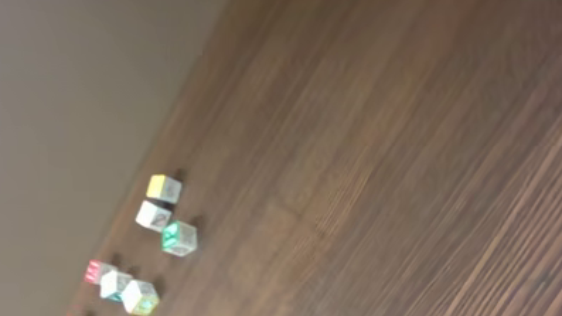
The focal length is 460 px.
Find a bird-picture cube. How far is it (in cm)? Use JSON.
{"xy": [139, 296], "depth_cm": 55.7}
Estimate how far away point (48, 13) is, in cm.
56.2
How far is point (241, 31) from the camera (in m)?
0.63
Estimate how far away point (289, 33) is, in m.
0.55
